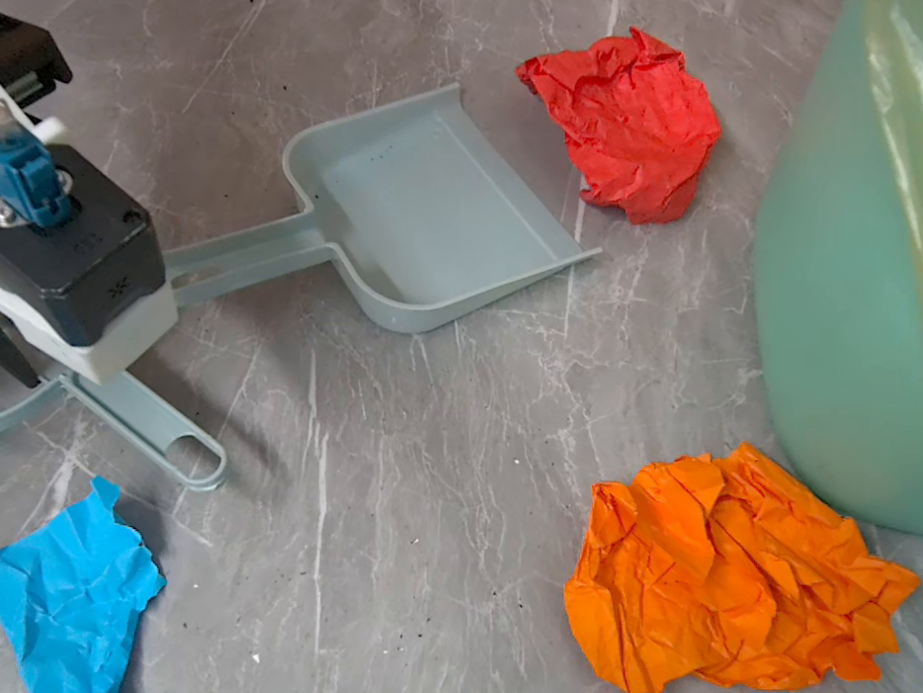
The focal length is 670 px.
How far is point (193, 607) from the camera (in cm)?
25.2
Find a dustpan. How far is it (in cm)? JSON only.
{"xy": [432, 229], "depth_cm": 33.1}
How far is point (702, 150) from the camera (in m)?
0.33
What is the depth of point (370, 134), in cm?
35.0
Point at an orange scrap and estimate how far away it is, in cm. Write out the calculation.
Pixel: (728, 583)
Edges: (573, 576), (884, 561)
Apparent span = √((884 − 573)² + (576 − 561)²) = 311 px
Physical span ≈ 11.4 cm
Depth = focal length × physical span ÷ apparent span = 670 × 11.4 ÷ 311 = 24.6 cm
